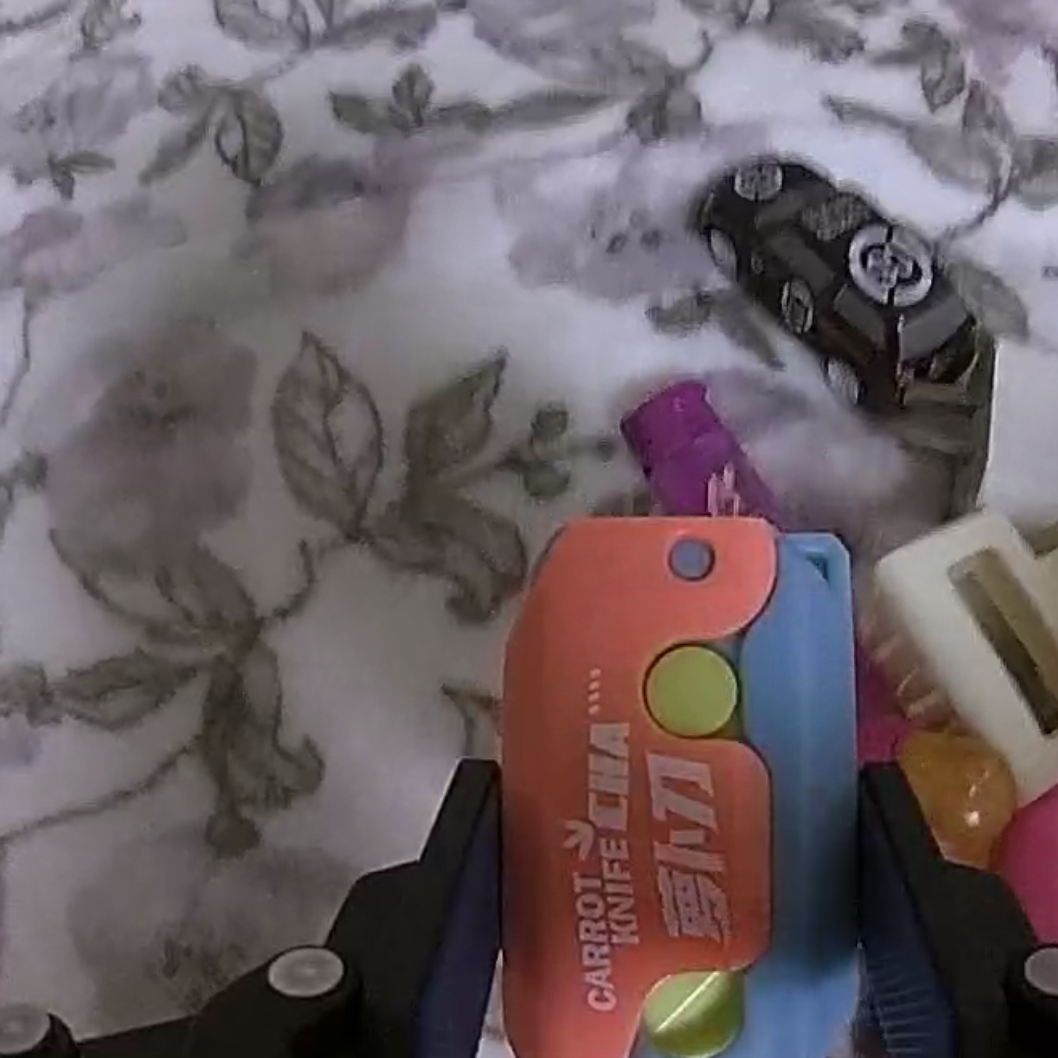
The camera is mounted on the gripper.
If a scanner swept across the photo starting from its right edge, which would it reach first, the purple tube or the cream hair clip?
The cream hair clip

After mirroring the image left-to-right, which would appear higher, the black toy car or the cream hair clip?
The black toy car

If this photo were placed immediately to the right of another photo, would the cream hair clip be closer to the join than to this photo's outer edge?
No

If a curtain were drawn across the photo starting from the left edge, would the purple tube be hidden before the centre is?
No

